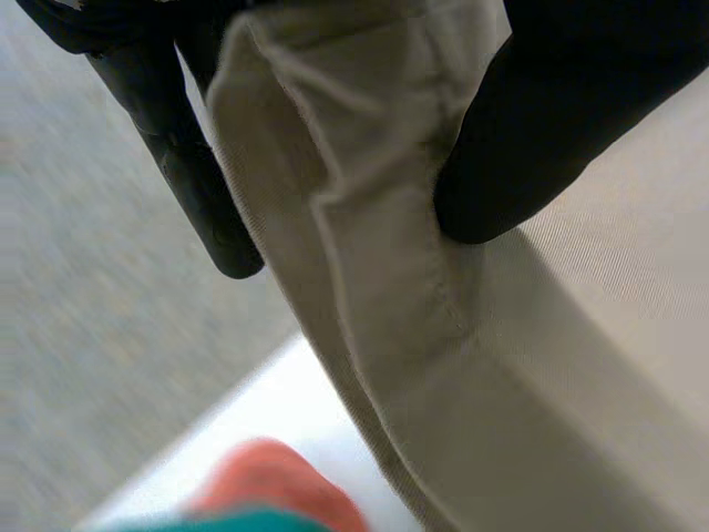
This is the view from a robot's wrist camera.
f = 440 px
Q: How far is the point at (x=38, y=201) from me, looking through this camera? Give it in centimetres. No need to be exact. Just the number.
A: 49
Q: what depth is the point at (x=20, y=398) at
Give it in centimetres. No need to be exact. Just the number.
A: 51
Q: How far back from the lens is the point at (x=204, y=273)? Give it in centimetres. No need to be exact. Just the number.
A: 59
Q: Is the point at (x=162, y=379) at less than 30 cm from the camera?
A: no
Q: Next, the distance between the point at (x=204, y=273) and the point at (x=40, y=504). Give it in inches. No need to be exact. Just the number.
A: 14
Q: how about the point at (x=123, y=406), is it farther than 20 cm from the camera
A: yes
